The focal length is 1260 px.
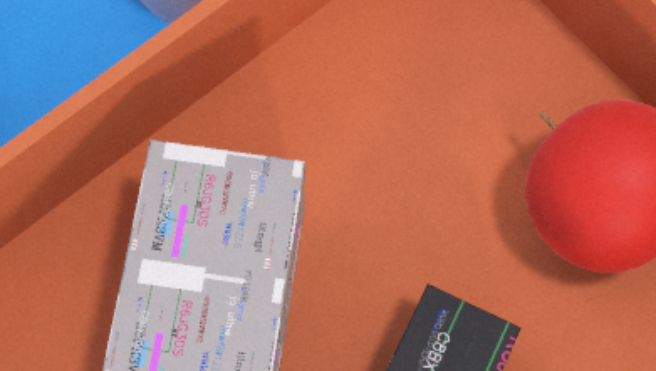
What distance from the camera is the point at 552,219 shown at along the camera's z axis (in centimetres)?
54.1

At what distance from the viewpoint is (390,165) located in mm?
604

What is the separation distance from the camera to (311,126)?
2.000ft

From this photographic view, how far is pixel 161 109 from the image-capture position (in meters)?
0.59

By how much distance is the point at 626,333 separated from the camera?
0.58 metres

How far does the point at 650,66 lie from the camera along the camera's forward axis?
59.2 centimetres

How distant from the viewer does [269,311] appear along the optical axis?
19.94 inches

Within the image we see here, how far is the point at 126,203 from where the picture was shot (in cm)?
59.4
